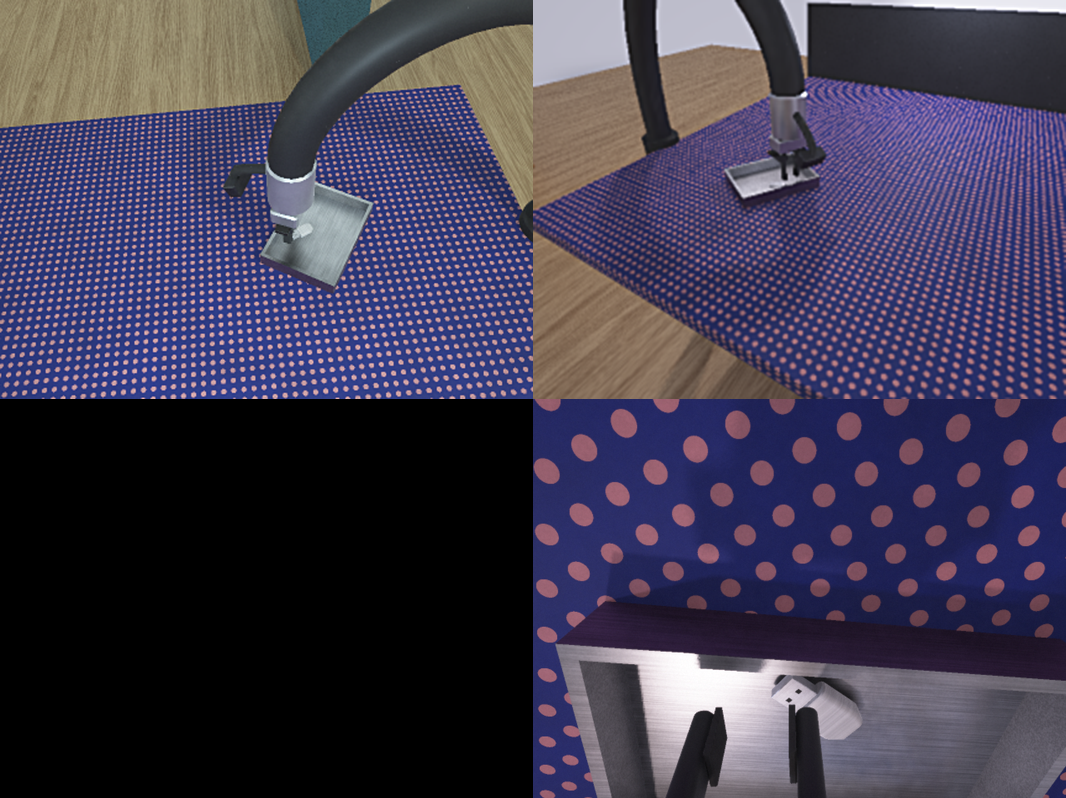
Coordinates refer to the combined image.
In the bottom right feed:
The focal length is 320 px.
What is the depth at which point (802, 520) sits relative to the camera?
0.310 ft

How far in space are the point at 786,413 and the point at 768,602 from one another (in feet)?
0.182

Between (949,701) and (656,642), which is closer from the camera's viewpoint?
(656,642)

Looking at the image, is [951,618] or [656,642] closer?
[656,642]

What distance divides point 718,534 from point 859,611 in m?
0.053

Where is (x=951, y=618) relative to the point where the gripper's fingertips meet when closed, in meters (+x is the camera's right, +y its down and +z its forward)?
(0.067, -0.031, 0.013)

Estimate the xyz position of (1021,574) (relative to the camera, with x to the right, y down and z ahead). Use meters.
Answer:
(0.074, -0.008, 0.105)

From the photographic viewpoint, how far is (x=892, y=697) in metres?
0.123

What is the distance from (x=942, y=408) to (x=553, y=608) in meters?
0.133

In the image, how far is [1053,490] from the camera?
0.093 meters

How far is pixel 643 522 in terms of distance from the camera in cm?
9.3

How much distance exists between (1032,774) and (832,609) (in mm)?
98

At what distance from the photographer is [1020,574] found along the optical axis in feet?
0.343

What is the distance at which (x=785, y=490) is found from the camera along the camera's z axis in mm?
91

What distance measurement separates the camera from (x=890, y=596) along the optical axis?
0.350 feet

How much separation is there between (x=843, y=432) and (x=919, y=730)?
117 millimetres

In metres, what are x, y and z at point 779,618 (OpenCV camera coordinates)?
(-0.007, 0.007, 0.107)

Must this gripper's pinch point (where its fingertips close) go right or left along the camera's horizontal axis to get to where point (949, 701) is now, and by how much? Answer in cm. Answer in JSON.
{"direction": "right", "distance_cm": 7.3}

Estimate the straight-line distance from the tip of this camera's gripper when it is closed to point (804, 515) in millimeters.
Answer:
65

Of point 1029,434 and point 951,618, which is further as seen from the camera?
point 951,618

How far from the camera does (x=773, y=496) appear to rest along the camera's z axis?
0.091 m

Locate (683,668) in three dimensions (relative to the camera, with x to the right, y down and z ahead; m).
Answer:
(-0.042, 0.025, 0.114)

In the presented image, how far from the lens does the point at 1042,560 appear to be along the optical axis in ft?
0.336

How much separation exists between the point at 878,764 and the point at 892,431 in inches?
5.19
